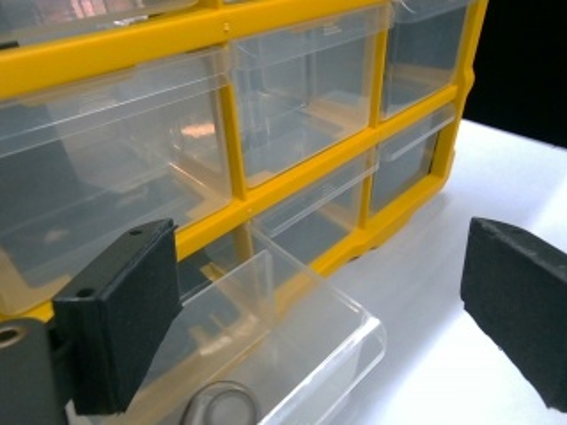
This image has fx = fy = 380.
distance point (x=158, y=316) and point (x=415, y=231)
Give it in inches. 12.5 inches
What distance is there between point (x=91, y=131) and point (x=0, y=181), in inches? 1.4 inches
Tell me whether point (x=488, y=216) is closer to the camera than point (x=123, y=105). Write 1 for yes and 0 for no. 0
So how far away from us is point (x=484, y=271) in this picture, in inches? 3.1 inches
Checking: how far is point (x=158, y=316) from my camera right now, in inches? 3.4 inches
